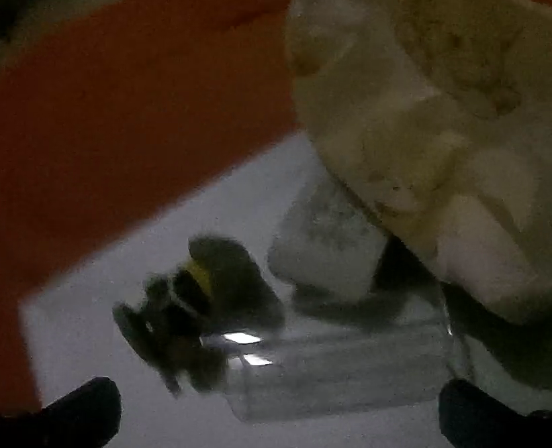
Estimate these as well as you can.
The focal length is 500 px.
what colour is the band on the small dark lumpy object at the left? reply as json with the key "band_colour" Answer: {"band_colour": "yellow"}
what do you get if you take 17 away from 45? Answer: taking 17 away from 45 leaves 28.
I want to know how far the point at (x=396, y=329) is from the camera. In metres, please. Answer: 0.187 meters.
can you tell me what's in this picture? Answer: a dim, blurry view of a pale surface holding a clear plastic-looking piece, a small dark object with a yellow band, a whitish block and a crumpled cream item, with a reddish-brown area behind.
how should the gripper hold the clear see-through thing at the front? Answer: gently, by its edges
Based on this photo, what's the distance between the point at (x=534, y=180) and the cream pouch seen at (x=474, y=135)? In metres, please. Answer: 0.026 meters.
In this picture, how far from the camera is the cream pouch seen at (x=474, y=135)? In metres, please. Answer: 0.155 meters.
